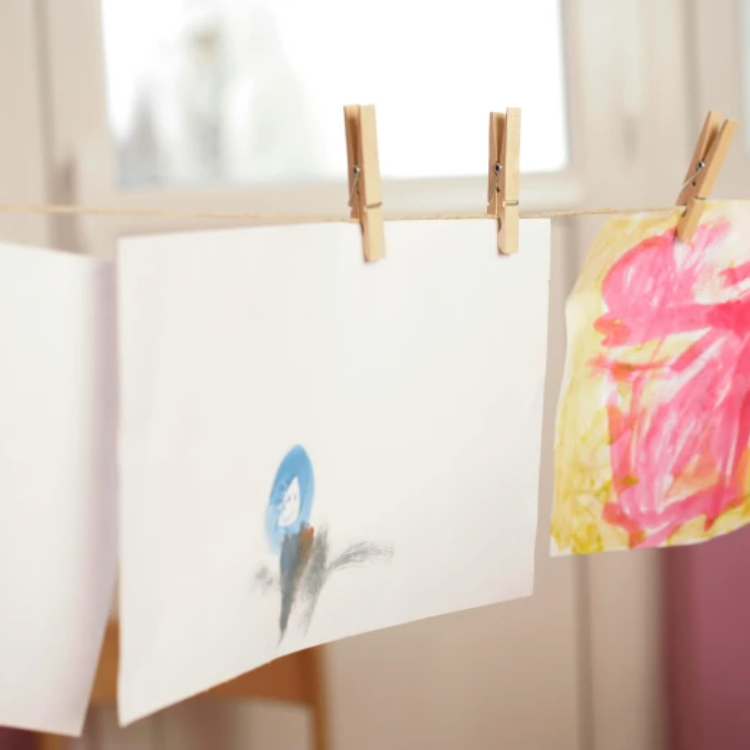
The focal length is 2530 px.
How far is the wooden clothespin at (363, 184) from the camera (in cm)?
126.0
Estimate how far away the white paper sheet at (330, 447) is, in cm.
126.4
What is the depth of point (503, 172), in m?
1.305
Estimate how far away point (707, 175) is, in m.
1.353
